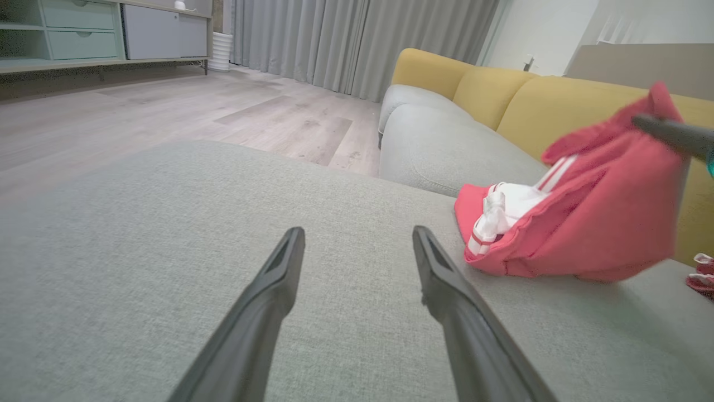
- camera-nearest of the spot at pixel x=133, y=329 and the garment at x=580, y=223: The spot at pixel x=133, y=329.
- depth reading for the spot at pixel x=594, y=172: 22.8 cm.
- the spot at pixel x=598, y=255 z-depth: 24.5 cm.
